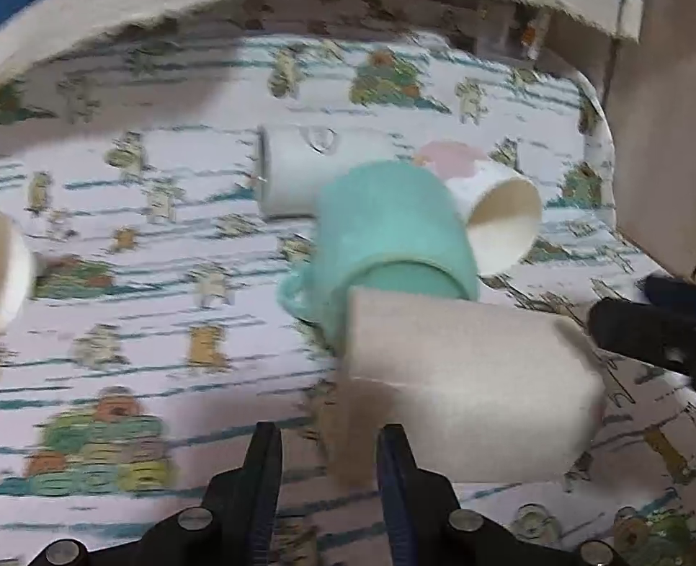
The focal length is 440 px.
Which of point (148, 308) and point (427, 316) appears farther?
point (148, 308)

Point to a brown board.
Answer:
(686, 92)

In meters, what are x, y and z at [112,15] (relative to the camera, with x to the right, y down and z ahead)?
(-0.153, -0.184, 0.226)

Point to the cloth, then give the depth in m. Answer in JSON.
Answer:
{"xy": [37, 387], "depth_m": 0.190}

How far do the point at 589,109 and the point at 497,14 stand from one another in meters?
0.17

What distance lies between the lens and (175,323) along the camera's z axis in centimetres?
24.9

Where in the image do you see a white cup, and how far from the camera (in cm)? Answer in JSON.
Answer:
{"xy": [318, 169], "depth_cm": 33.6}

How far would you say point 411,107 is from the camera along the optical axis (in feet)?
1.40

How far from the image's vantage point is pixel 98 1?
0.22m

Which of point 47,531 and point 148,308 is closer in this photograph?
point 47,531

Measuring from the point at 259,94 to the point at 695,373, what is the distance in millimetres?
391

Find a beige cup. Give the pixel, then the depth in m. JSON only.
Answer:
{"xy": [462, 387], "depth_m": 0.143}

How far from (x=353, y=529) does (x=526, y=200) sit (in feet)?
0.86

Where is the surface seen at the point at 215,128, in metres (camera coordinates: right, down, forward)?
(-0.120, -0.145, 0.381)

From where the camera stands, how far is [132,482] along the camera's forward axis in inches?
6.24

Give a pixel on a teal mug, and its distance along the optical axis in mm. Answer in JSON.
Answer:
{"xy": [390, 237], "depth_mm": 194}

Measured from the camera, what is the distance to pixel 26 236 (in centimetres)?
31.6

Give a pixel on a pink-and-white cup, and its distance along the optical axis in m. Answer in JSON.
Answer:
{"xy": [498, 211], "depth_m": 0.338}

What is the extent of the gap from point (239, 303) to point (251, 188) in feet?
0.55

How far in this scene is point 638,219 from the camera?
0.46 m

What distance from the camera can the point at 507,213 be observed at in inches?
13.21

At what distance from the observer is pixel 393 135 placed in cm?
43.5
